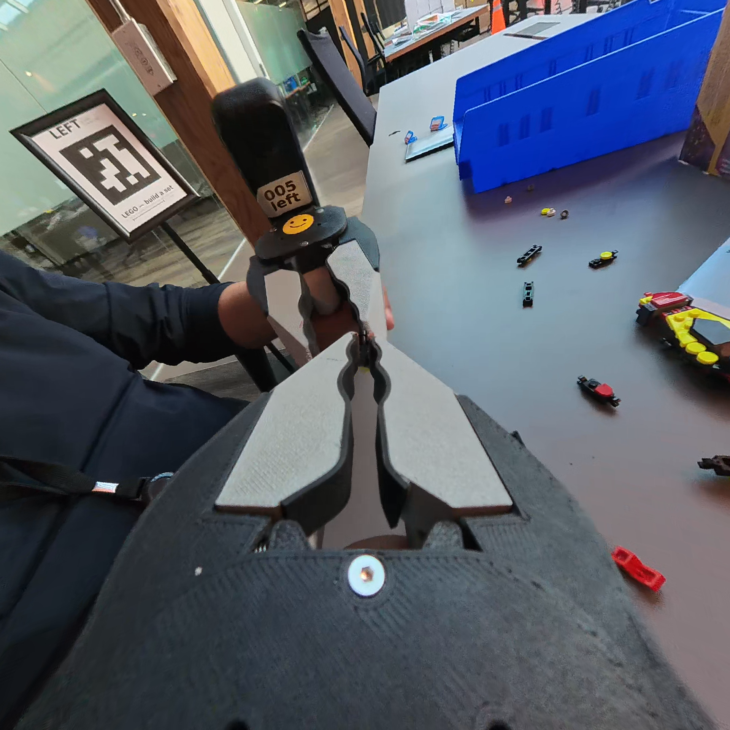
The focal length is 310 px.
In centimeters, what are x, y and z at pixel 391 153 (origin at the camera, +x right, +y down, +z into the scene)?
(6.2, -50.3, 72.6)

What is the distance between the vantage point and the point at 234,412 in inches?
14.24

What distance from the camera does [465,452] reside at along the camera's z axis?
0.252 feet

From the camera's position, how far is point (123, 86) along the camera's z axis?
2.899 meters

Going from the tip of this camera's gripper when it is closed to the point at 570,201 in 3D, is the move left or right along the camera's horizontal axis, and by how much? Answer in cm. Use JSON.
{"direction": "right", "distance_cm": 23.6}

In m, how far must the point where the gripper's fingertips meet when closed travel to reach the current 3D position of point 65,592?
0.269

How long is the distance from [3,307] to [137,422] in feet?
0.475

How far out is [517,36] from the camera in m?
1.191

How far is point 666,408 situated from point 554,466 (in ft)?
0.246

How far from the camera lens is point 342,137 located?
469.6 centimetres

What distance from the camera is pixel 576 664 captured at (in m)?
0.041

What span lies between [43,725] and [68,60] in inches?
176.99

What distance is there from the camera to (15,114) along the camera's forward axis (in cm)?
240.6

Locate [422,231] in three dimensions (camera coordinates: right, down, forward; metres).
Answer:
(0.080, -0.186, 0.428)

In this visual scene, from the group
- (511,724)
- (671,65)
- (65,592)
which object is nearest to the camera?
(511,724)

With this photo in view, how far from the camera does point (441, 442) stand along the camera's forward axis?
0.260ft

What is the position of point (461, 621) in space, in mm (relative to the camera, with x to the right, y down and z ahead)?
(14, 38, 45)

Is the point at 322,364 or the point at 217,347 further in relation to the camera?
the point at 217,347

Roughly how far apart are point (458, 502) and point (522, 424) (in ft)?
0.549

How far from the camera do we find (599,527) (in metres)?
0.159

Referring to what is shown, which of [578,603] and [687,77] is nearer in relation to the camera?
[578,603]

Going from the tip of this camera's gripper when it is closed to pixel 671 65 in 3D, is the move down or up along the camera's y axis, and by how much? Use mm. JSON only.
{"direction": "up", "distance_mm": 294}

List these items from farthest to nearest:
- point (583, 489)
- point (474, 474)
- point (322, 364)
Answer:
point (583, 489), point (322, 364), point (474, 474)

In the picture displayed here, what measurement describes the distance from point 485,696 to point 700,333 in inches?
9.52

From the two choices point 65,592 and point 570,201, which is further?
point 570,201

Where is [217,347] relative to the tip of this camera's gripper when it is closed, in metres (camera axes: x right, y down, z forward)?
(-0.199, -0.009, 0.263)

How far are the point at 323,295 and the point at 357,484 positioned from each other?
0.142 meters
